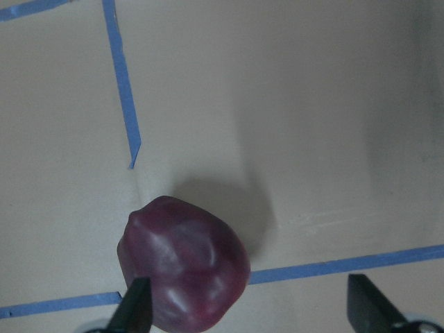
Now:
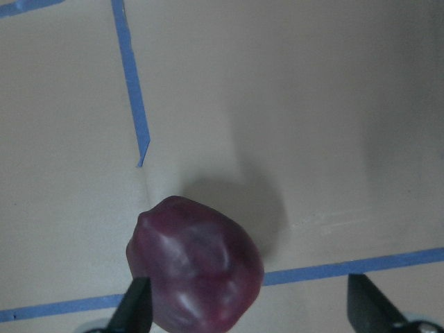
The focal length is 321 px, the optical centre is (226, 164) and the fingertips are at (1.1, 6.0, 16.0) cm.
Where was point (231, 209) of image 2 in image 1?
[221, 209]
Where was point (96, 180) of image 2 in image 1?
[88, 181]
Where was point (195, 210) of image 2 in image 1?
[184, 210]
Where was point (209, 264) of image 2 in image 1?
[197, 260]
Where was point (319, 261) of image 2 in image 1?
[304, 260]
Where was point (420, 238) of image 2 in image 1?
[403, 238]
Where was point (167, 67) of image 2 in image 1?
[158, 71]
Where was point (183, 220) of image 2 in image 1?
[172, 219]
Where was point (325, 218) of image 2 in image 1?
[312, 218]
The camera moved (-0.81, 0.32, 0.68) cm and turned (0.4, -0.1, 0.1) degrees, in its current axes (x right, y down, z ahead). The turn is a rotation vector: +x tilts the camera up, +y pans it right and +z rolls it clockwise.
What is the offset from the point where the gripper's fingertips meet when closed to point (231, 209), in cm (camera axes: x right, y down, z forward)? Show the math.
Match in image 1: (221, 209)
Lens distortion: small, but the point shifts too little to triangulate reliably
Depth by eye ≈ 23.7 cm
Right of the camera = (x − centre x) × depth / focal length = (231 − 226) × 23.7 / 321 = 0.4 cm
Down from the camera = (y − centre y) × depth / focal length = (209 − 164) × 23.7 / 321 = 3.3 cm
Offset = (right, down, depth) − fingertips = (0.4, 3.3, 23.7) − (1.1, 6.0, 16.0) = (-0.7, -2.7, 7.7) cm
Between the fingers? no
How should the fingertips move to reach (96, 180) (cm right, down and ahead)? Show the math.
Match in image 1: (88, 181)
Lens distortion: small
Corrected for the turn = (88, 181) rotated by (-0.4, 0.1, -0.1) degrees = (89, 183)
Disparity in x = 89 − 96 = -7 px, too small to triangulate
Depth by eye ≈ 24.5 cm
Right of the camera = (x − centre x) × depth / focal length = (96 − 226) × 24.5 / 321 = -9.9 cm
Down from the camera = (y − centre y) × depth / focal length = (180 − 164) × 24.5 / 321 = 1.2 cm
Offset = (right, down, depth) − fingertips = (-9.9, 1.2, 24.5) − (1.1, 6.0, 16.0) = (-11.0, -4.8, 8.5) cm
Between the fingers? no
